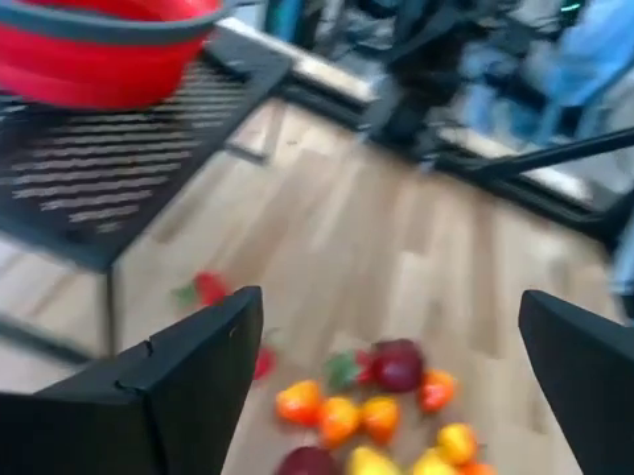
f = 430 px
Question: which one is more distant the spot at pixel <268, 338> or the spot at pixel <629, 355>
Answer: The spot at pixel <268, 338>.

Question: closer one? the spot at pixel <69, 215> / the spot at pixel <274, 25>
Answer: The spot at pixel <69, 215>.

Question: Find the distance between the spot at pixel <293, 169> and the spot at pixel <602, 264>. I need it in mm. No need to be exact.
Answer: ~524 millimeters.

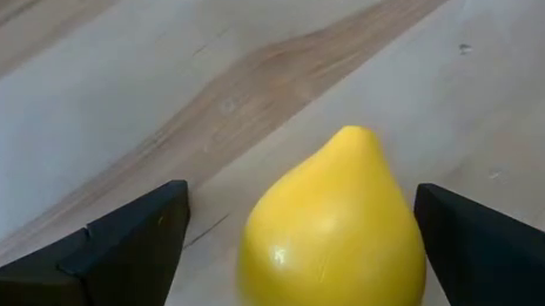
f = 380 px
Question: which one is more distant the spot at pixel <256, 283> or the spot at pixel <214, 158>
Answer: The spot at pixel <214, 158>.

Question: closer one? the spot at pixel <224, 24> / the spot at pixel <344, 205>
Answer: The spot at pixel <344, 205>.

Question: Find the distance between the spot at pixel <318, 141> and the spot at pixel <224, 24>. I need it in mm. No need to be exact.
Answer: ~45 millimeters.

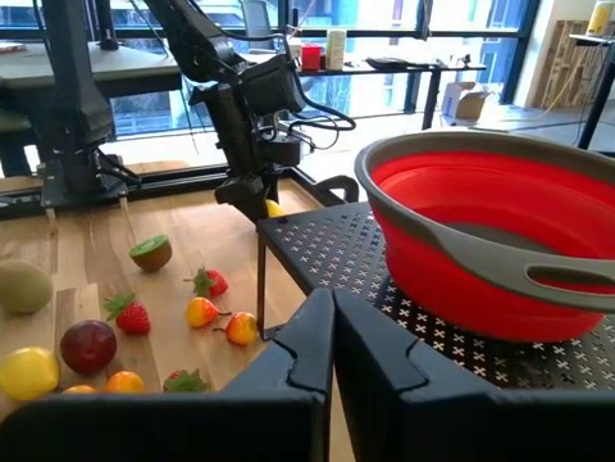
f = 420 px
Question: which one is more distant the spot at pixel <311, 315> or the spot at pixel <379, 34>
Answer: The spot at pixel <379, 34>.

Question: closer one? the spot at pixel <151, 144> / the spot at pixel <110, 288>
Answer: The spot at pixel <110, 288>.

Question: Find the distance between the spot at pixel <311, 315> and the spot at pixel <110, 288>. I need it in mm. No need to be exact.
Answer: ~469 millimeters.

